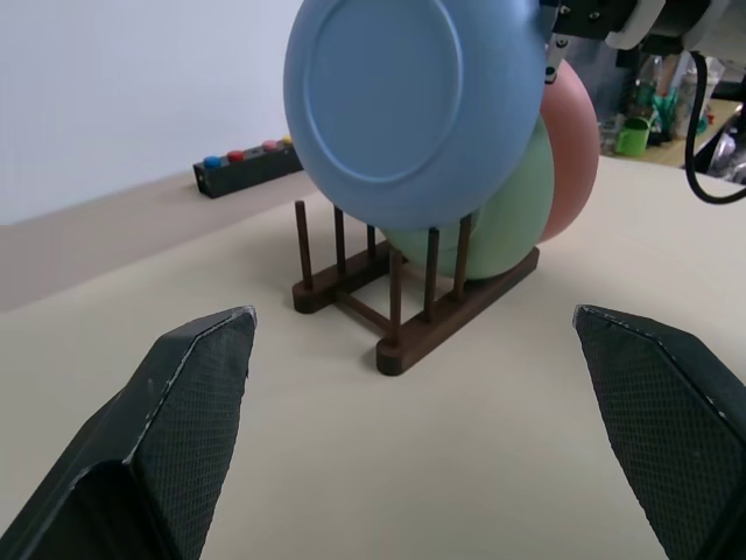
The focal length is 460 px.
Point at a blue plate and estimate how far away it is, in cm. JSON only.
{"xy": [413, 96], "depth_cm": 24.1}
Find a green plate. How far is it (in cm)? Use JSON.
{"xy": [508, 224], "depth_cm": 30.9}
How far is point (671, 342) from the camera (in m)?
0.073
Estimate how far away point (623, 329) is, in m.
0.083
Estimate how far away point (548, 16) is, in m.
0.227
